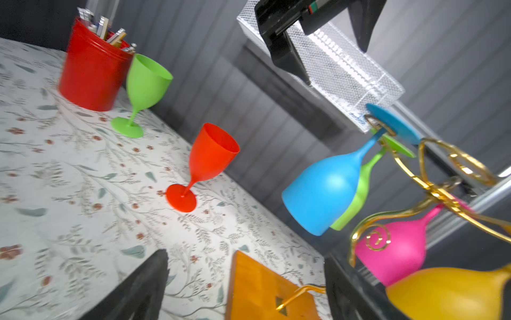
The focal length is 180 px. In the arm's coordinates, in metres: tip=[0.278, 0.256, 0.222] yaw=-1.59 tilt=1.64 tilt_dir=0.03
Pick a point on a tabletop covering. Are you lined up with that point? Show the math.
Tabletop covering: at (87, 216)
Going straight down, the gripper lands: below the picture
Offset right in the picture: about -0.130 m
Offset up in the picture: about 0.147 m
Picture right, in the arm's axes = (cos(yaw), sin(yaw)) = (cos(-1.59), sin(-1.59)) = (-0.019, -1.000)
Picture up, in the arm's axes = (-sin(yaw), cos(yaw)) = (1.000, -0.019)
Move = offset right * picture right + offset up * picture up = -0.130 * (-0.019, -1.000) + 0.147 * (1.000, -0.019) = (0.149, 0.127) m
New position = tip + move = (0.278, 0.256) + (0.149, 0.127) = (0.427, 0.383) m
Distance to move = sqrt(0.149^2 + 0.127^2) = 0.196 m
Lined up (within 0.02 m)? 0.196 >= 0.02, so no
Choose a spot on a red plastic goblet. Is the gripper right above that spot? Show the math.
Red plastic goblet: at (215, 149)
Going straight down, the gripper lands: below the picture
Offset right in the picture: about -0.025 m
Offset up in the picture: about 0.229 m
Picture right, in the arm's axes = (cos(yaw), sin(yaw)) = (cos(-1.59), sin(-1.59)) = (-0.019, -1.000)
Picture up, in the arm's axes = (-sin(yaw), cos(yaw)) = (1.000, -0.019)
Move = offset right * picture right + offset up * picture up = -0.025 * (-0.019, -1.000) + 0.229 * (1.000, -0.019) = (0.229, 0.021) m
New position = tip + move = (0.278, 0.256) + (0.229, 0.021) = (0.507, 0.277) m
Distance to move = sqrt(0.229^2 + 0.021^2) = 0.230 m
Lined up (within 0.02 m)? 0.230 >= 0.02, so no
